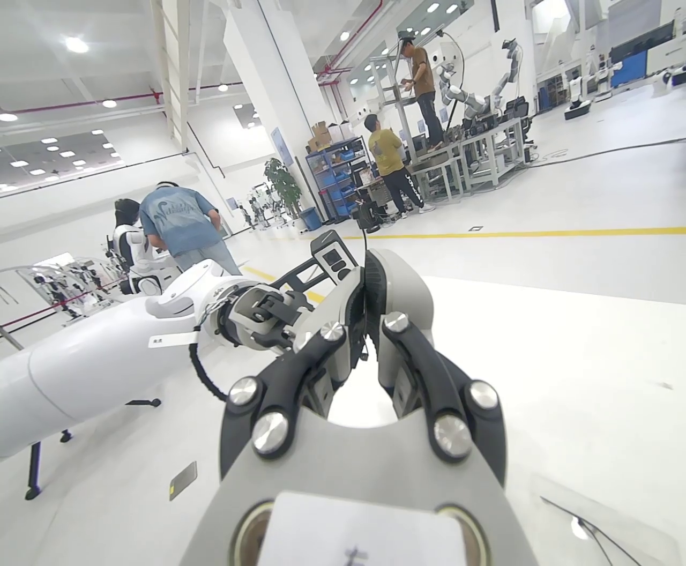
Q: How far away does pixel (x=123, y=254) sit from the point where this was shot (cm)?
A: Around 220.0 centimeters.
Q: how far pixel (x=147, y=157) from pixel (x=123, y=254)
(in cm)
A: Around 575.6 centimeters.
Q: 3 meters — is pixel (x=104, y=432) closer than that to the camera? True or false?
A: True.
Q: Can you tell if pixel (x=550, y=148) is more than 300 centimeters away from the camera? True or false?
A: True.
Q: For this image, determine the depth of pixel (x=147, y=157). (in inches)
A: Around 240.4 inches.
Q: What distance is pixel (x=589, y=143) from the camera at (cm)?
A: Around 363.6 centimeters.
